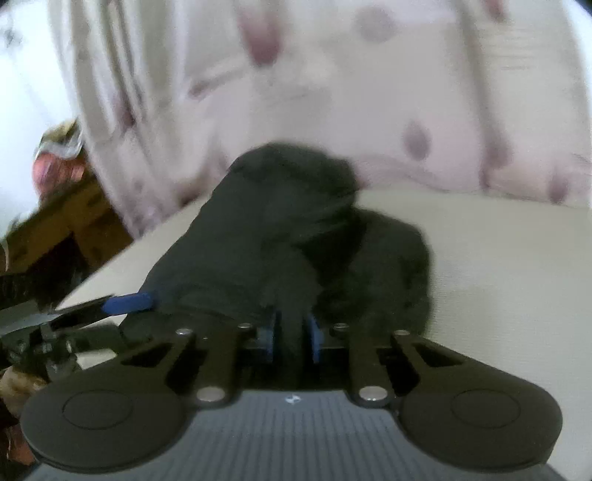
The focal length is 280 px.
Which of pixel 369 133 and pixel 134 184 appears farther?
pixel 134 184

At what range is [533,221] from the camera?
0.334m

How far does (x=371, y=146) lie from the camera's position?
48.5 cm

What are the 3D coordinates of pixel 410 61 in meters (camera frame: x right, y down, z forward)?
(0.181, -0.307, 0.336)

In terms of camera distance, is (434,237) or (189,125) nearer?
(434,237)

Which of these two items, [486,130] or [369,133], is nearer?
[486,130]

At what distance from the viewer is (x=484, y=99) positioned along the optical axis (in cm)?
29.6

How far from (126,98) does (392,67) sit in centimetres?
79.6

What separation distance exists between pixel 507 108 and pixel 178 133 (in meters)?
0.780

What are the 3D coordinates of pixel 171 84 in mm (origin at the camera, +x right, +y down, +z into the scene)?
(-345, -459, 586)

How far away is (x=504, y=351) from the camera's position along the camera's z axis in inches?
8.22

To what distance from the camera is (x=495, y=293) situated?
26.6 centimetres

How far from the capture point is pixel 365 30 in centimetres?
33.1

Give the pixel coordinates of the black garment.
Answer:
(281, 229)

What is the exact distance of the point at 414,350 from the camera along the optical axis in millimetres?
73

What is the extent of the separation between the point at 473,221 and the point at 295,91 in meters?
0.392

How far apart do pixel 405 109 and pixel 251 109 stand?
0.356m

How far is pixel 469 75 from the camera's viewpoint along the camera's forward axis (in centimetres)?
29.6
